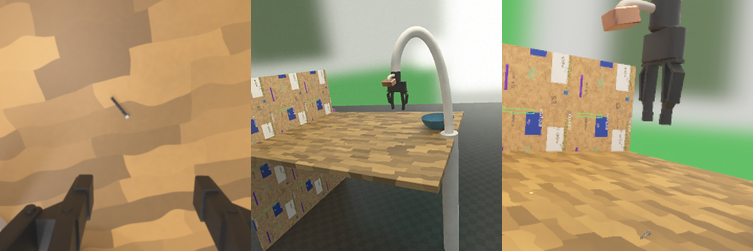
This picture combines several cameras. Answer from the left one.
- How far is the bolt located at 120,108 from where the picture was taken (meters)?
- Around 0.313 meters.
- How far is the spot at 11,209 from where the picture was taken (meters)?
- Around 0.349 meters.
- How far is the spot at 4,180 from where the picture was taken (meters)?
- Around 0.338 meters.
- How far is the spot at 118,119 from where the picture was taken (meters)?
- Around 0.321 meters.
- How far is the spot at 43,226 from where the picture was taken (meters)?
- Around 0.109 meters.
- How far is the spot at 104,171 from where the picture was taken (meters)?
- Around 0.339 meters.
